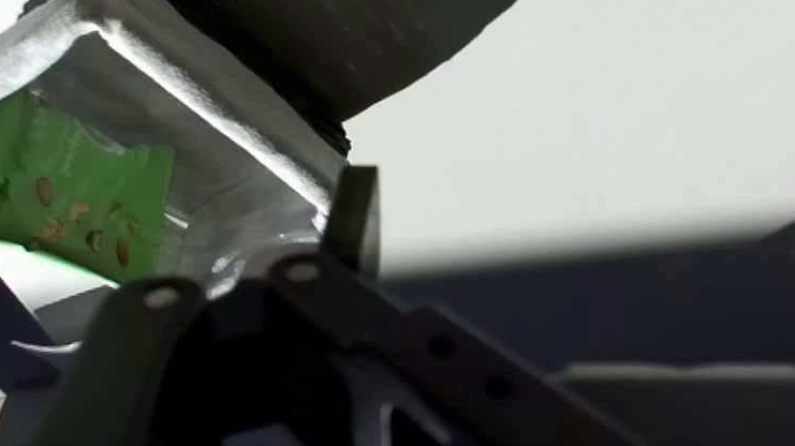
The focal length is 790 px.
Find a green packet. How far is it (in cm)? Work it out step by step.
Position in the image: (70, 201)
Edges: (54, 255), (91, 129)
Size in the image = √((91 − 54)² + (255 − 129)²) = 131 px
Actual size ≈ 7.0 cm
Depth = focal length × actual size / size in the image = 790 × 7.0 / 131 = 42.2 cm
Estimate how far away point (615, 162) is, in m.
0.502
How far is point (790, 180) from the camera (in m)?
0.518
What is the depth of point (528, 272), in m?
0.571
